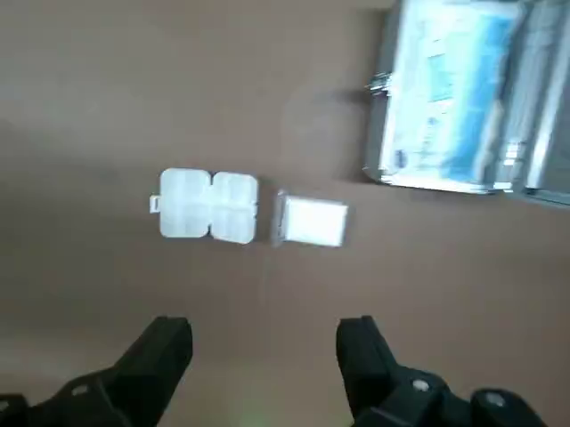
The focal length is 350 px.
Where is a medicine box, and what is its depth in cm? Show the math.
Pixel: (185, 205)
Endpoints: (149, 200), (257, 210)
Span in the image = sqrt((257 - 149)^2 + (210 - 200)^2) = 108 px
Real span: about 17.0 cm
Depth = focal length * real span / span in the image = 350 * 17.0 / 108 = 55.1 cm
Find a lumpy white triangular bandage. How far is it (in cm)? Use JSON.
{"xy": [209, 205], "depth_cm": 56.0}
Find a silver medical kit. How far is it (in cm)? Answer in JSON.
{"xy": [450, 98], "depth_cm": 44.7}
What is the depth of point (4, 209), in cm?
58.0
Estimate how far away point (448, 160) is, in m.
0.473
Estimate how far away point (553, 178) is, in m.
0.406
